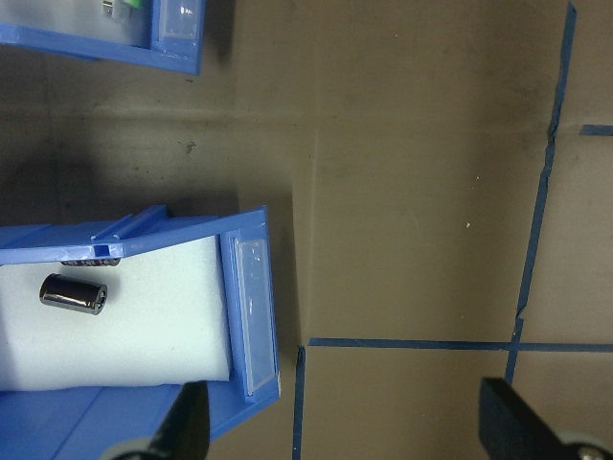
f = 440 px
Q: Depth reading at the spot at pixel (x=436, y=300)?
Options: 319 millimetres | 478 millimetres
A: 478 millimetres
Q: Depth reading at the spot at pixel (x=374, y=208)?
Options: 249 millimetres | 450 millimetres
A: 450 millimetres
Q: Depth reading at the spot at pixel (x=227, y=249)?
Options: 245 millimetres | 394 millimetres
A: 394 millimetres
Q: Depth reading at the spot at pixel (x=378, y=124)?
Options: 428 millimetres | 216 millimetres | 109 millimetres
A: 428 millimetres
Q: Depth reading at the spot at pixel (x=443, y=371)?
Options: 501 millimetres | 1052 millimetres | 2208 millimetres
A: 501 millimetres
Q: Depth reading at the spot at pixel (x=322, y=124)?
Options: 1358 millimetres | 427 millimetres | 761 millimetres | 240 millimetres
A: 427 millimetres
